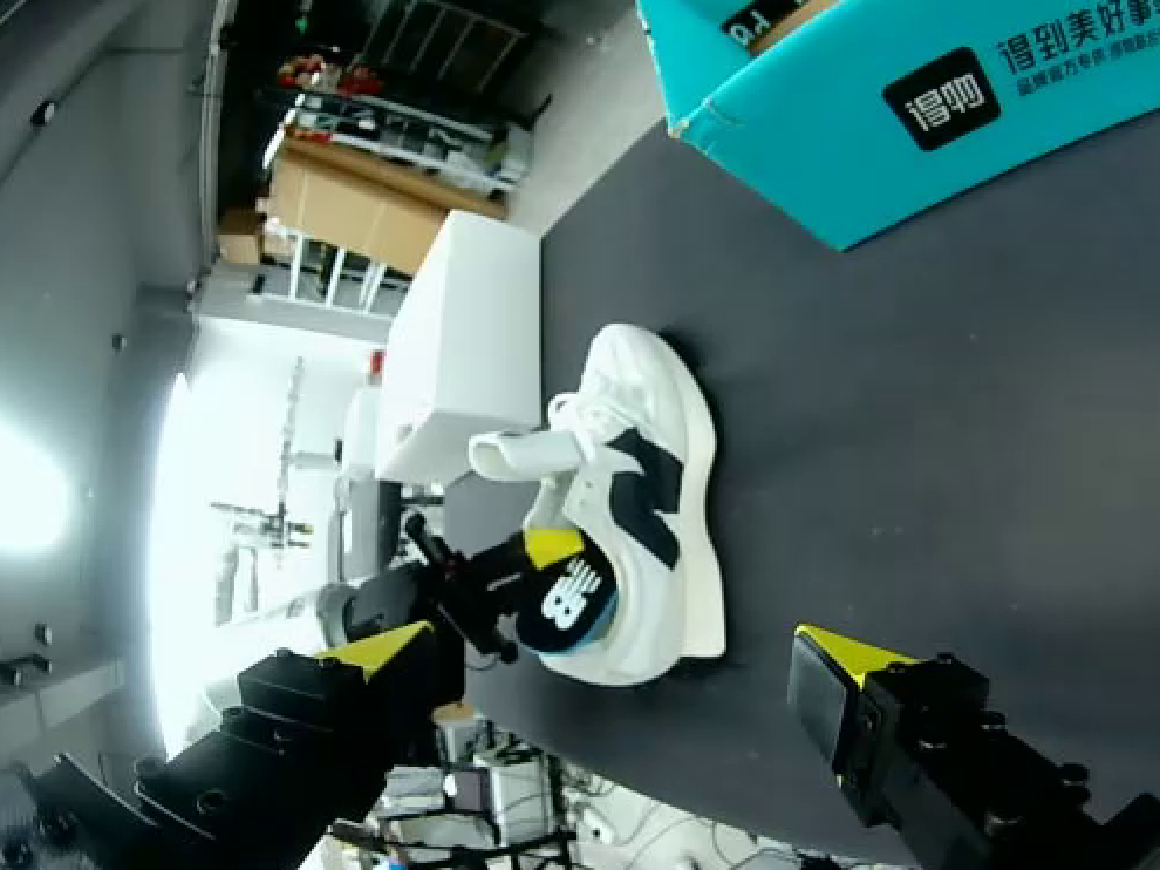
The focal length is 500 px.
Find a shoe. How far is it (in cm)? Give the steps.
Location: (622, 463)
Opposite edges: (572, 391), (672, 662)
Apparent size = sqrt((672 - 572)^2 + (662 - 391)^2) = 289 px
True size ≈ 21.2 cm
Distance from the camera = focal length * true size / apparent size = 500 * 21.2 / 289 = 36.7 cm
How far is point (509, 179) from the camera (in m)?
3.09
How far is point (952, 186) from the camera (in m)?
0.21
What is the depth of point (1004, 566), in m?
0.20
